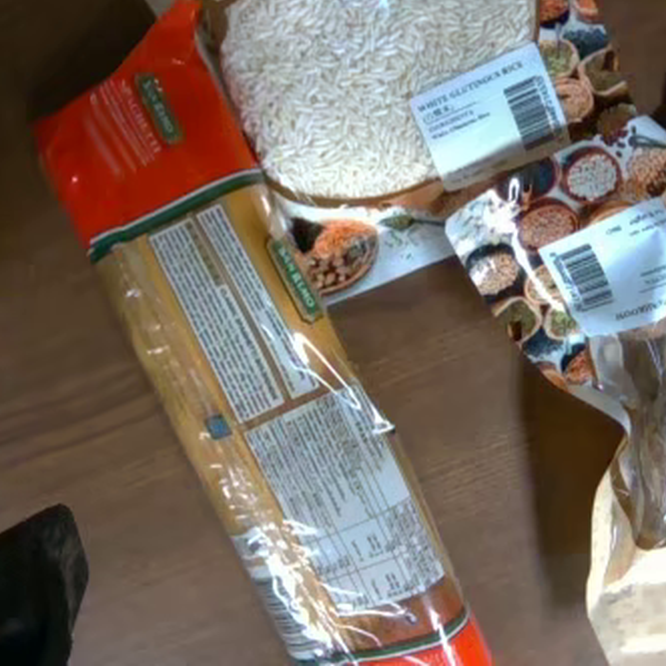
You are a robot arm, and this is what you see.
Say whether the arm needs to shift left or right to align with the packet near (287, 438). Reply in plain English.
To bring the tool in line with the packet near (287, 438), nudge it left.
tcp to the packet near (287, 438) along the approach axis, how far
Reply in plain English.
The forward offset of the packet near (287, 438) from the gripper's fingertips along the gripper's axis is 12.2 centimeters.
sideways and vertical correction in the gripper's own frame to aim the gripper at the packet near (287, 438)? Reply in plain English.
In the end effector's frame, pointing the fingers straight at the packet near (287, 438) calls for a shift of 4.3 centimeters left and 7.1 centimeters down.
